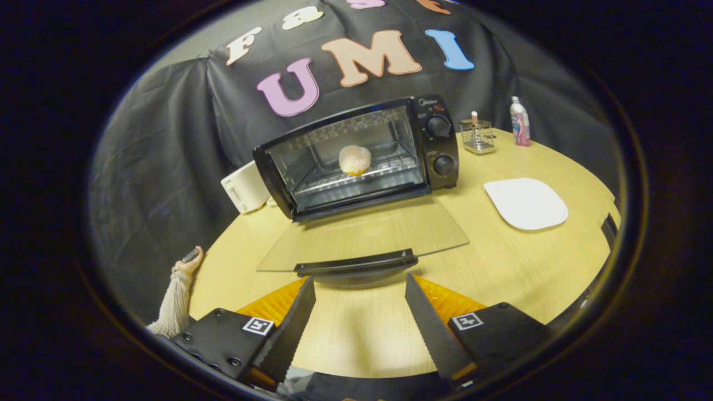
The distance from the camera to the black toaster oven at <440, 145> is 10 in.
A straight line from the white appliance at <245, 186> to the black toaster oven at <440, 145> would be 23 in long.
Measured from the camera, the white appliance at <245, 186> is 20 in away.
From the viewpoint, the spot at <414, 183> is farther than the spot at <419, 116> by approximately 4 in.
The z-distance from the camera to the round pale bun at <355, 160> is 12 in.
